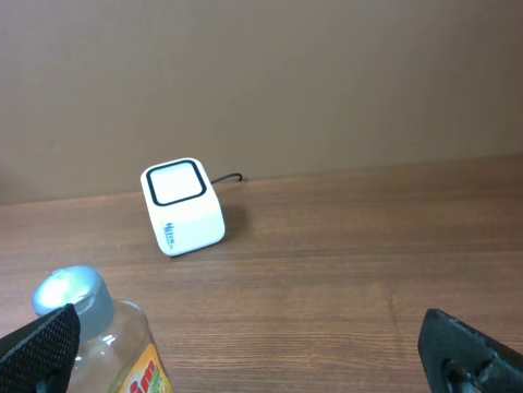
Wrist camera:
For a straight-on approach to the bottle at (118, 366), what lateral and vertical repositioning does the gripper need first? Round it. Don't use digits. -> six centimetres left / seven centimetres down
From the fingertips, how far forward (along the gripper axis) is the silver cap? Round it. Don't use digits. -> six centimetres
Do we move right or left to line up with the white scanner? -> left
